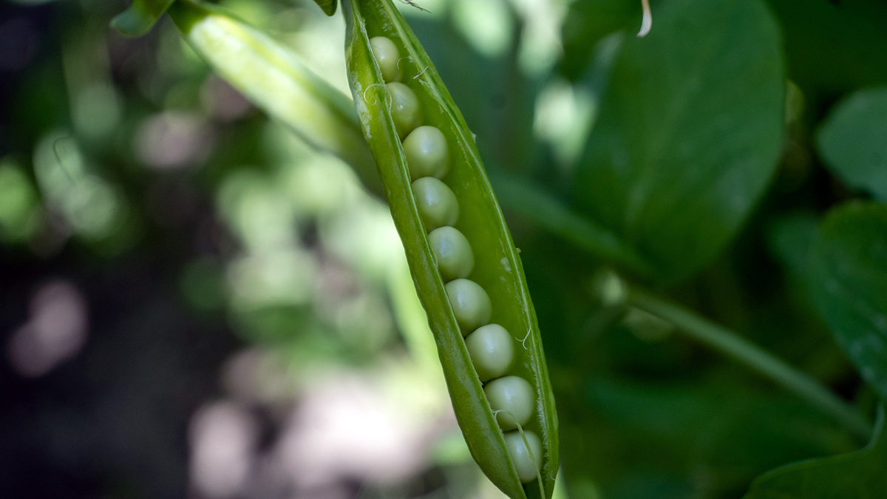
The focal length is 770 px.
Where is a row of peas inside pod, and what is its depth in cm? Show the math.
Position in the image: (458, 267)
Edge pixels: (381, 36), (533, 477)
Size in the image = √((533 - 381)² + (477 - 36)²) = 466 px
Real size ≈ 7.2 cm
Distance from the camera = focal length × real size / size in the image = 770 × 7.2 / 466 = 11.9 cm
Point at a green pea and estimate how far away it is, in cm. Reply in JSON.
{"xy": [469, 304], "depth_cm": 11.9}
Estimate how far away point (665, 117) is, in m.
0.161
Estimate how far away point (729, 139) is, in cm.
15.4
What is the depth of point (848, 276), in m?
0.142
